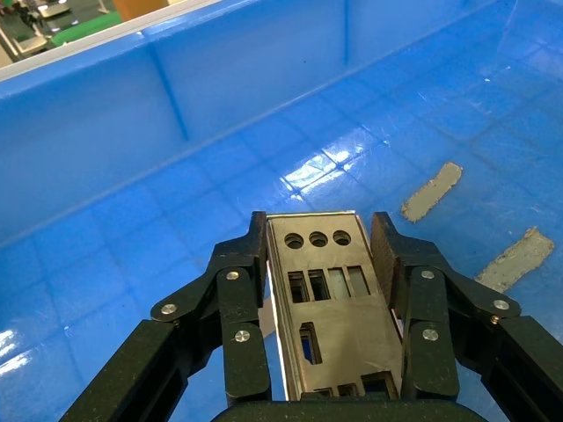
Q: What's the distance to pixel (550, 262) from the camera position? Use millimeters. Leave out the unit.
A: 188
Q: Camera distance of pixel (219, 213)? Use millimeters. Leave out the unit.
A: 229
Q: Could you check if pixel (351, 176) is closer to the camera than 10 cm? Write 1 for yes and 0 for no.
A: 0
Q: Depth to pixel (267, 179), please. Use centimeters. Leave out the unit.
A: 24.1
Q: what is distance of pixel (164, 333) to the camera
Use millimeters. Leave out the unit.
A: 98
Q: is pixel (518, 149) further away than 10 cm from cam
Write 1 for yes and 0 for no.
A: 1
